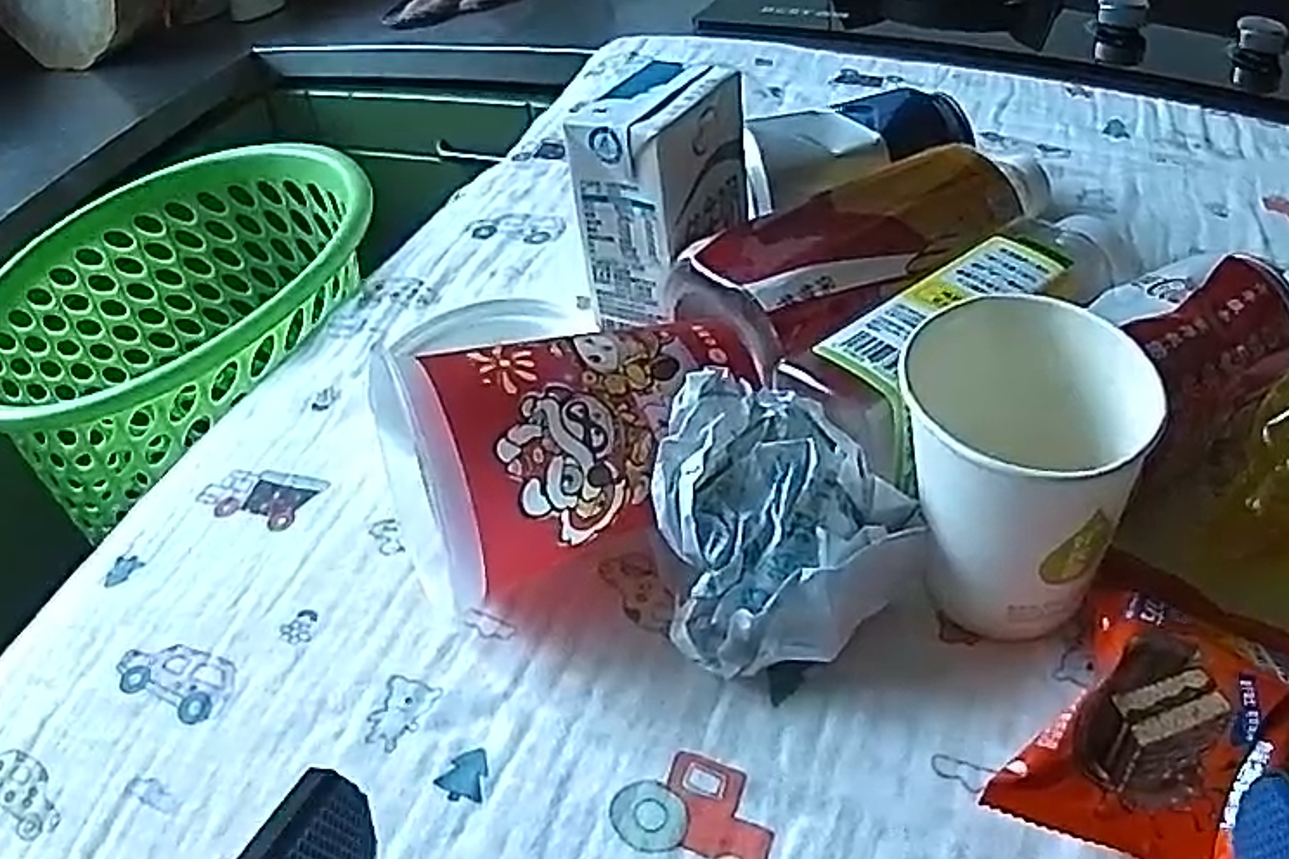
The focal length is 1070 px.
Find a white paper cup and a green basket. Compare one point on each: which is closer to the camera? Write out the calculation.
White paper cup: at (1035, 406), depth ~ 30.9 cm
Green basket: at (139, 321), depth ~ 61.0 cm
Compare the depths: 30.9 < 61.0
Closer: white paper cup
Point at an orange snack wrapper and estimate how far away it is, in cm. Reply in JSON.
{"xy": [1189, 695], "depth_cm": 25.0}
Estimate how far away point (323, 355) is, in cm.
44.4
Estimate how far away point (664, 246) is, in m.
0.38
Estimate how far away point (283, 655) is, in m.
0.32
